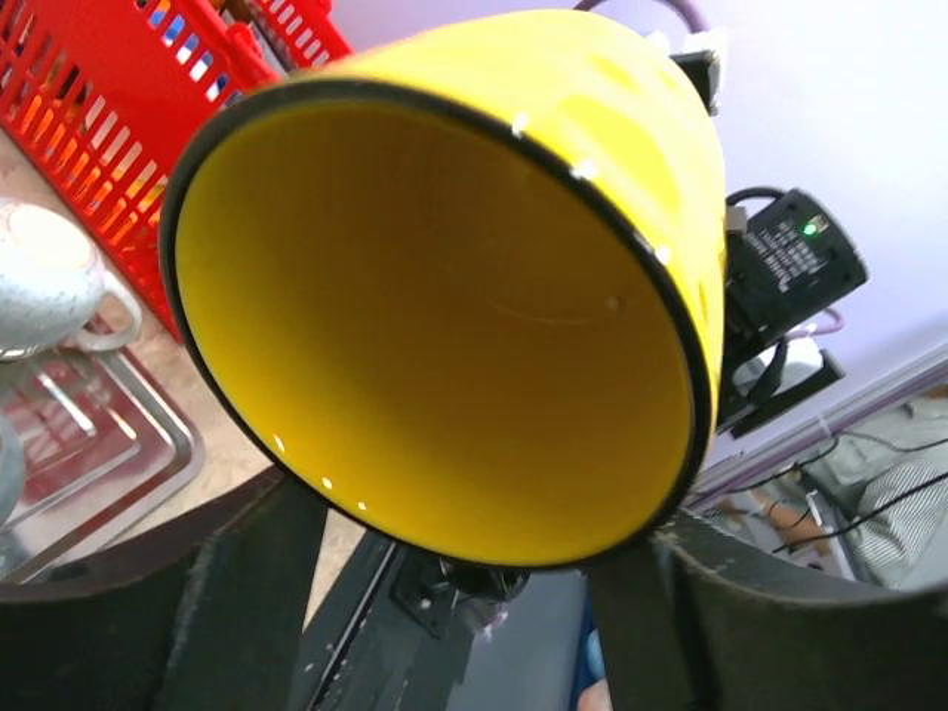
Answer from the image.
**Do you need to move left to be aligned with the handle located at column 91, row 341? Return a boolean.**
true

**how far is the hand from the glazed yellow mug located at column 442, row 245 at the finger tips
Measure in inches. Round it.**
2

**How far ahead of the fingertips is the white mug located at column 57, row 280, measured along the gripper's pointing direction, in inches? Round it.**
8

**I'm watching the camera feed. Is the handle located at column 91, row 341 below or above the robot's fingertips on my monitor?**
above

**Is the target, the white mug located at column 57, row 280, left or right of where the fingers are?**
left

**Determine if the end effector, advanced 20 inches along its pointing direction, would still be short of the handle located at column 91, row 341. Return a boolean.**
false

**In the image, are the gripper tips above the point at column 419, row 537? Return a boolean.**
true

